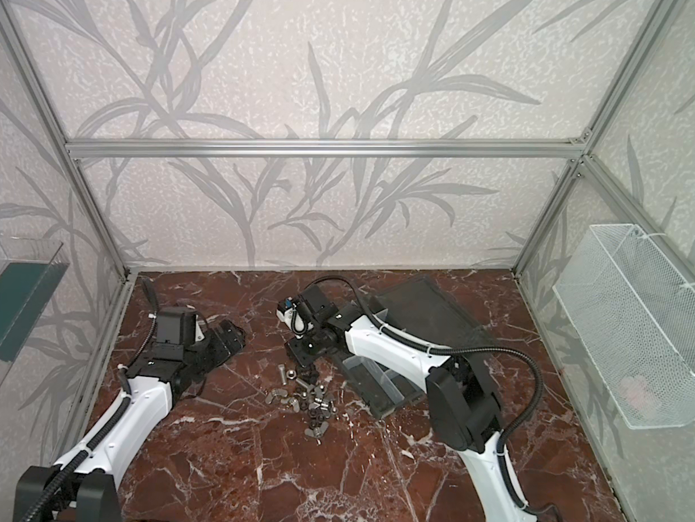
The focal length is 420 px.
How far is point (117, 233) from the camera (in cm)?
117.1
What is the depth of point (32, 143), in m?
0.881
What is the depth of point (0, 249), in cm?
78.7
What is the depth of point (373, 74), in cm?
87.0
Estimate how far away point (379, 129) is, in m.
0.962
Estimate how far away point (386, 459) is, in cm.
88.3
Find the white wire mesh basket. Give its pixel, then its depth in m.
(660, 369), 0.774 m
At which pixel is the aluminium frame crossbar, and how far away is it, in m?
(98, 146), 0.962 m
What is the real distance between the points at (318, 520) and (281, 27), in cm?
95.4
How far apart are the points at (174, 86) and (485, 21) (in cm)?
63.1
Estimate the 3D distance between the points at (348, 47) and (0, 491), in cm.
108.7
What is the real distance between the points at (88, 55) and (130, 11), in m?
0.129
